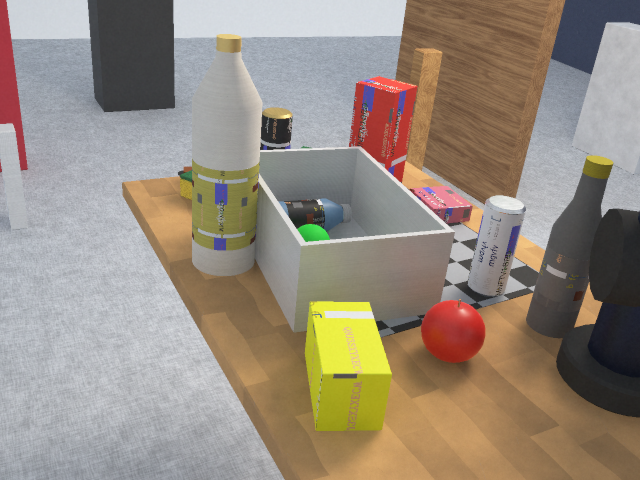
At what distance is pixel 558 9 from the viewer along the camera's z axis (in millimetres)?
2405

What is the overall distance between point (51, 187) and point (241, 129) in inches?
80.46

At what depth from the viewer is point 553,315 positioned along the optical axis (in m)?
0.823

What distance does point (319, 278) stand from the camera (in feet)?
2.523

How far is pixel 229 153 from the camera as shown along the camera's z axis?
81.4cm

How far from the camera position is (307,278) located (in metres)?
0.763

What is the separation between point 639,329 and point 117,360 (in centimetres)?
135.8

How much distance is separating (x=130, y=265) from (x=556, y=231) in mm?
1624

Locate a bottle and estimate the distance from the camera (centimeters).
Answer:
[317,212], 99.6 centimeters

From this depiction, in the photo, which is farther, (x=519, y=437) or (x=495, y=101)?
(x=495, y=101)

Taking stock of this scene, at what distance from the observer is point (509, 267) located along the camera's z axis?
891 mm

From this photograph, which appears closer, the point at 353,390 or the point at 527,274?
the point at 353,390

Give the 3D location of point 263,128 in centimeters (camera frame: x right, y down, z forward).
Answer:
(-9.7, -19.2, 112.8)

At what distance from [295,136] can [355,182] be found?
2.392 metres

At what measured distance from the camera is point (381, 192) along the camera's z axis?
97.5cm

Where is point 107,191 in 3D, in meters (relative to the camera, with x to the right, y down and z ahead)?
(-0.848, -0.194, 2.617)

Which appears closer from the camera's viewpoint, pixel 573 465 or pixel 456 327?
pixel 573 465

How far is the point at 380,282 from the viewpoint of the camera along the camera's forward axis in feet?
2.637
